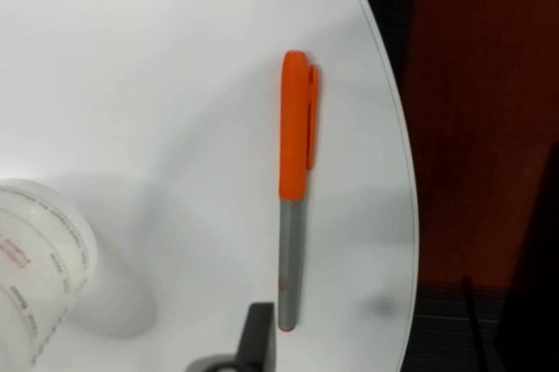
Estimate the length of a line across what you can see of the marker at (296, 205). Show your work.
Actual span ≈ 14.0 cm
Edge pixels: (294, 328), (300, 51)
Apparent span = sqrt((300 - 294)^2 + (328 - 51)^2) = 277 px
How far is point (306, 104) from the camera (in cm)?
23.3
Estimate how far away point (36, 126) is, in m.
0.247
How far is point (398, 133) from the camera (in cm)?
24.7
